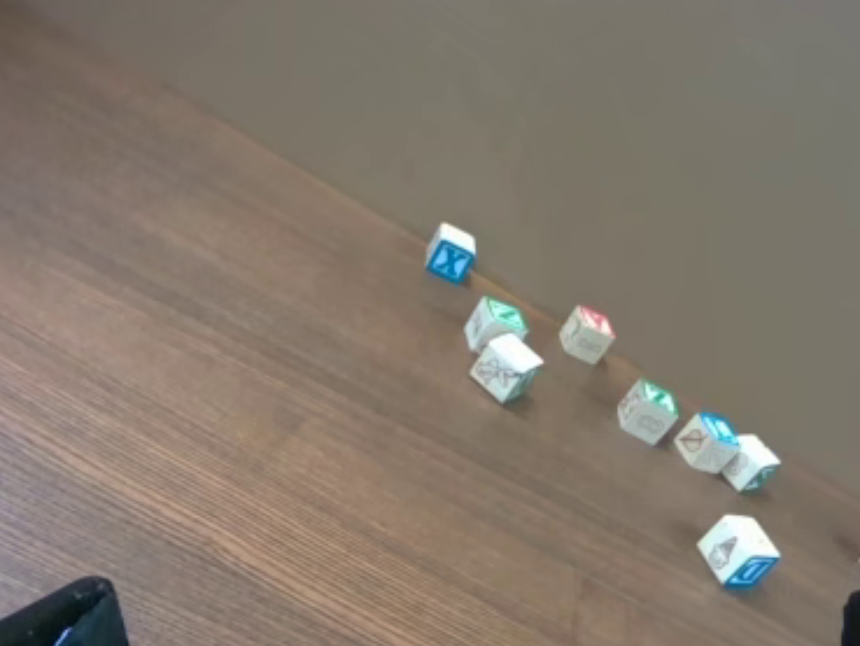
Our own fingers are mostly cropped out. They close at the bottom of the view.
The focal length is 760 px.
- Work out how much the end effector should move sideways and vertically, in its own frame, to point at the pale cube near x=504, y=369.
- Right 0.1 inches, then down 5.9 inches.
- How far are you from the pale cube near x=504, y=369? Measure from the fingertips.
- Approx. 15.0 inches.
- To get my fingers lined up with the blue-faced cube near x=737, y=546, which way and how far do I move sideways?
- Right 5.6 inches.
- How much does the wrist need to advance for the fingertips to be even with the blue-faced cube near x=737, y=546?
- Approx. 11.0 inches.
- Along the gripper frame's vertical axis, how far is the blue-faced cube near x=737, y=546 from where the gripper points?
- Down 9.0 inches.
